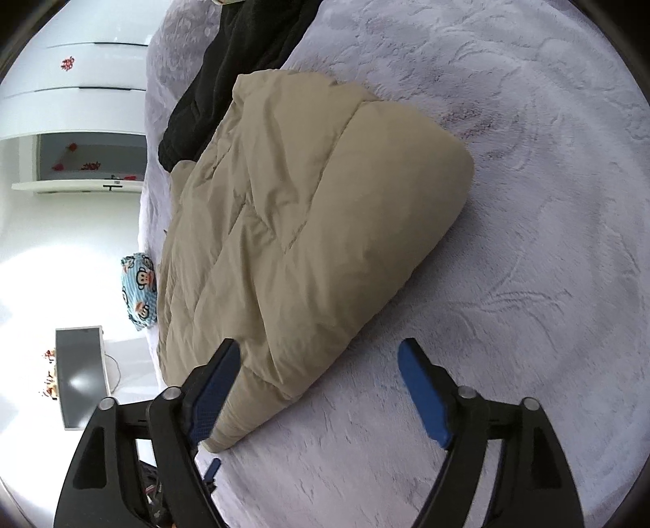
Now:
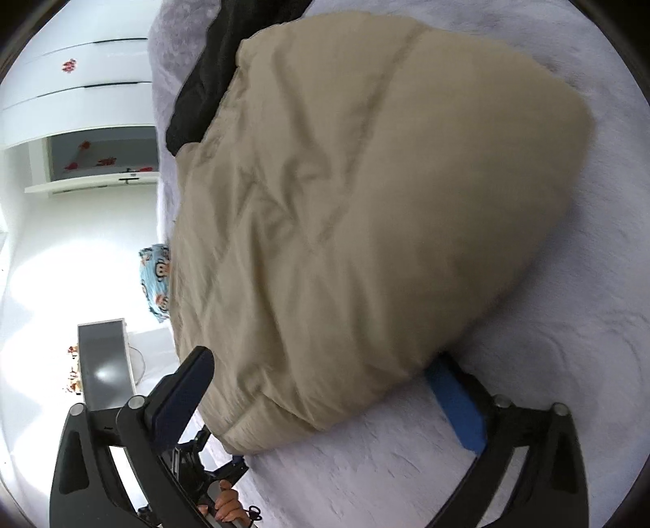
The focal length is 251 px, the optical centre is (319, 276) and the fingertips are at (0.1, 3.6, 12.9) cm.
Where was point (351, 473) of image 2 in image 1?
[316, 447]
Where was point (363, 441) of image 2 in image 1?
[324, 413]
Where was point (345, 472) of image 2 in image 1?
[311, 447]
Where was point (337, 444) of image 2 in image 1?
[303, 420]
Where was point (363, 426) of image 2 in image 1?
[323, 399]
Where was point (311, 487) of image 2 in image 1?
[283, 472]
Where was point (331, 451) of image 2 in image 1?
[298, 428]
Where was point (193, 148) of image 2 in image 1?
[187, 166]
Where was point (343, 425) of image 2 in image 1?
[308, 401]
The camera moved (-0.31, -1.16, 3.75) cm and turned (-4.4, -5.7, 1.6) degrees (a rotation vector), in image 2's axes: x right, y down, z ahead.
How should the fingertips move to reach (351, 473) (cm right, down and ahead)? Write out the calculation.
Match in image 1: (316, 447)
Lens distortion: too large to triangulate
Depth by eye: about 11.6 cm
Right of the camera: about 2.0 cm
Down from the camera: about 11.9 cm
From the fingertips = (right, down, depth) - fingertips = (2.0, 11.9, 11.6) - (0.1, 3.6, 12.9) = (1.9, 8.3, -1.3) cm
Between the fingers? no
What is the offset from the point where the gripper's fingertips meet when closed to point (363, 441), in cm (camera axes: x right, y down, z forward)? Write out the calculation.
Match in image 1: (324, 413)
Lens distortion: too large to triangulate
Depth by eye: about 11.0 cm
Right of the camera: about 2.4 cm
Down from the camera: about 8.7 cm
From the fingertips = (right, down, depth) - fingertips = (2.4, 8.7, 11.0) - (0.1, 3.6, 12.9) = (2.3, 5.1, -1.9) cm
Between the fingers? no
